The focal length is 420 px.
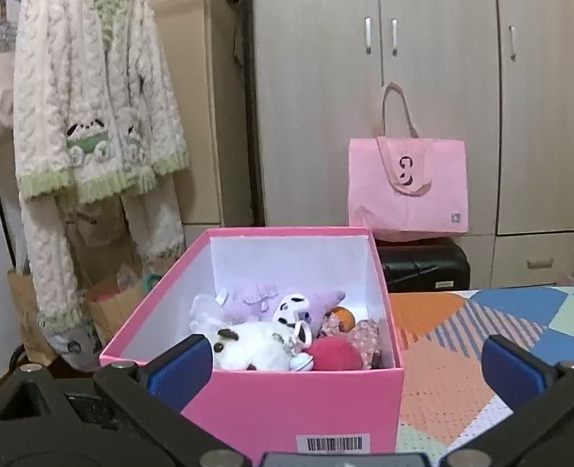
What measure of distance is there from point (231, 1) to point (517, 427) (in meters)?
1.539

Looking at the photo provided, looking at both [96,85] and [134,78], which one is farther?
[134,78]

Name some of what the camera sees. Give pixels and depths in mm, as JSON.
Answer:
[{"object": "patchwork-covered desk", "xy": [456, 372], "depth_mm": 392}, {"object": "open pink cardboard box", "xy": [258, 400], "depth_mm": 256}]

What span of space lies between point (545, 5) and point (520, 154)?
1.602ft

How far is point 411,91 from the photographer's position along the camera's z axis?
1.099 m

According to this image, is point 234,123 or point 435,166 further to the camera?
point 234,123

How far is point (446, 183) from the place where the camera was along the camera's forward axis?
3.432 ft

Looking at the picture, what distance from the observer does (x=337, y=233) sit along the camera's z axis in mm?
510

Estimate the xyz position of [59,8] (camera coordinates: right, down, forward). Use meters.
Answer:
(-0.556, -0.524, 0.785)

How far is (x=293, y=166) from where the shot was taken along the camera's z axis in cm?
120.0

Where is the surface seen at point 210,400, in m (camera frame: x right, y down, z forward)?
(-0.053, 0.109, 0.261)

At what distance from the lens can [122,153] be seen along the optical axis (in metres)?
1.039

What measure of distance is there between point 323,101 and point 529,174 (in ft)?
2.180

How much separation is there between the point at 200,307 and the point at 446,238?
876 millimetres

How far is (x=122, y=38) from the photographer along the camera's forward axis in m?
1.020

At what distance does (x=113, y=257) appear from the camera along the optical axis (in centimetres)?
144.6

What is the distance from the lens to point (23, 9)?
74.9 cm
